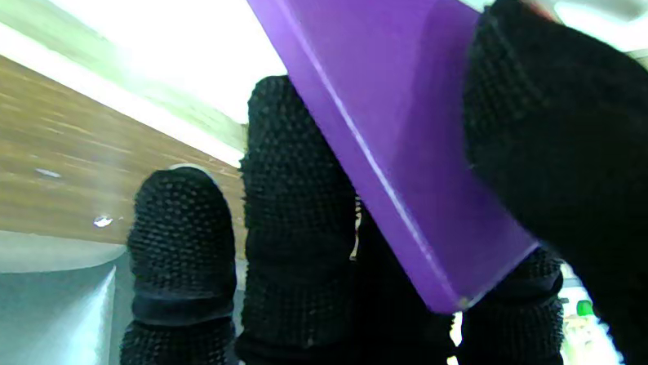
Question: The surface at (x=420, y=160) to the surface at (x=204, y=351), how far? Report lengths in millimeters. Number only.
Answer: 66

Question: Quick one: depth of the surface at (x=225, y=77)? Report lengths in millimeters. Number only.
Answer: 103

Question: How far away from the viewer does the surface at (x=178, y=223) sit? Report lengths in millimeters. Number only.
Answer: 95

Question: Distance from camera: which is greater, the surface at (x=69, y=255) or the surface at (x=20, y=162)?
Answer: surface at (x=69, y=255)

Question: Give me the range from the camera to the surface at (x=420, y=160). Report lengths in millimeters. Number only.
Answer: 83

Question: If you stretched a string from the surface at (x=20, y=162) straight to the surface at (x=69, y=255), how long would it be? Report lengths in millimeters. Number only.
Answer: 210

